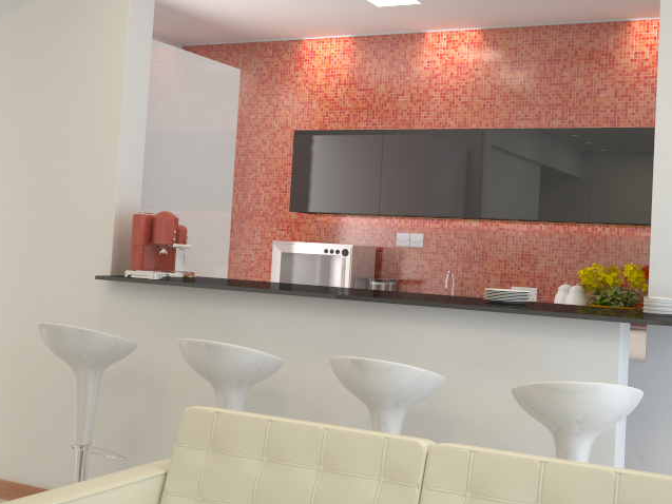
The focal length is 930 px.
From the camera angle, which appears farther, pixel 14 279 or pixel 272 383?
pixel 14 279

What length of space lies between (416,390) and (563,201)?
3.36m

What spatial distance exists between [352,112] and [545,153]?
6.02ft

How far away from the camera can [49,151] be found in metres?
5.02

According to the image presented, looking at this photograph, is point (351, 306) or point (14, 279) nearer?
point (351, 306)

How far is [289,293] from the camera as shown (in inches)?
163

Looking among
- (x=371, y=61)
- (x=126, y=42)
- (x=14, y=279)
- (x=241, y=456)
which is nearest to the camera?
(x=241, y=456)

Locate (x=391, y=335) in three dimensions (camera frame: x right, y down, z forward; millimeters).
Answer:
(241, 359, 4024)

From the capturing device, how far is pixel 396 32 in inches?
295

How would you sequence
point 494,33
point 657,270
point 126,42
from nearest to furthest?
1. point 657,270
2. point 126,42
3. point 494,33

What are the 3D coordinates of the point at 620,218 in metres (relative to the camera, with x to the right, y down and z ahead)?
(1.94, -0.22, 6.26)

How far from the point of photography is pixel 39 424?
196 inches

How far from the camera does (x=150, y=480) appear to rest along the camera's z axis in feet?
8.84

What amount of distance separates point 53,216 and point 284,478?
9.46 feet

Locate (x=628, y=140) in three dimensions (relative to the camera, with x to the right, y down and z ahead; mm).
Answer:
(1994, -758, 6244)

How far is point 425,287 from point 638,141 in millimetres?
2030

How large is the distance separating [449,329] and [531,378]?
0.39m

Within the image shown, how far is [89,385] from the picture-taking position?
433cm

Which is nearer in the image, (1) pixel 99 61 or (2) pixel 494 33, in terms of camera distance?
(1) pixel 99 61

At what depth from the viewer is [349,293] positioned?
13.8ft

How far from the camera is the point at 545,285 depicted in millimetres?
6861

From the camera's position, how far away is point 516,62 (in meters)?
7.01

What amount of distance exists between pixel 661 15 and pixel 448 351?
1.80 meters
